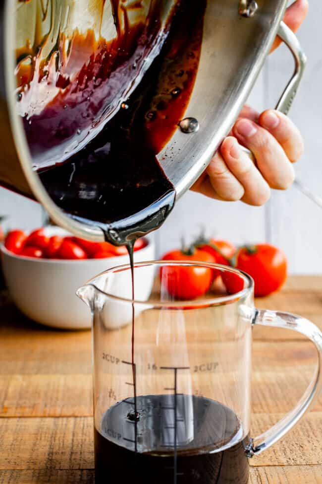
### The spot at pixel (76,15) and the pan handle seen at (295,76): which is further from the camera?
pan handle seen at (295,76)

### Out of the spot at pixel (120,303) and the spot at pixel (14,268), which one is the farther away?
spot at pixel (14,268)

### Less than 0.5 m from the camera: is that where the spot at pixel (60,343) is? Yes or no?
No.

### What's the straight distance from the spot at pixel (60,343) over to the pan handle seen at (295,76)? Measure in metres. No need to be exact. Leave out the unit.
0.27

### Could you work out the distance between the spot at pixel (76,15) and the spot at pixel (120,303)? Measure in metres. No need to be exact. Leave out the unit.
0.17

